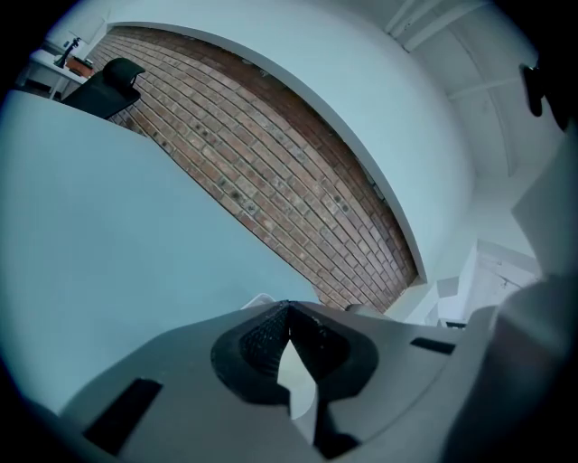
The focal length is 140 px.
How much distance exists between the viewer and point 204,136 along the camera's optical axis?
0.548m

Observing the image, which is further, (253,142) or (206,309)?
(253,142)

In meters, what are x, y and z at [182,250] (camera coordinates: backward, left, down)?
(-0.235, 0.216, 0.036)

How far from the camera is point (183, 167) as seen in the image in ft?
1.851

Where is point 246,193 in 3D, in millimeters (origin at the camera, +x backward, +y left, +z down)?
(-647, 216, -190)

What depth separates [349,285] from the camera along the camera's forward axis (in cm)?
87.9

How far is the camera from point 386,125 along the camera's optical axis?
0.531 meters

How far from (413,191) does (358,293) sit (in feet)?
2.604

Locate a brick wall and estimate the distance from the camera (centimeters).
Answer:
(271,171), 64.3 centimeters

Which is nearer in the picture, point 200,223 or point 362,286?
point 200,223

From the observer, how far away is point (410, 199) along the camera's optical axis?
648 millimetres

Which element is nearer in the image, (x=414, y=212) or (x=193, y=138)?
(x=193, y=138)

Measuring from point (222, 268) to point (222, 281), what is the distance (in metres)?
0.045

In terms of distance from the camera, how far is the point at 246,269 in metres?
0.378

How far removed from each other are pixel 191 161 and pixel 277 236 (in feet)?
1.993

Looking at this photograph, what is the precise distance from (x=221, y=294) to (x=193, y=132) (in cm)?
80.0

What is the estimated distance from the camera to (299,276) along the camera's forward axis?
732 mm

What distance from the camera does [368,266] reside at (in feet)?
2.854
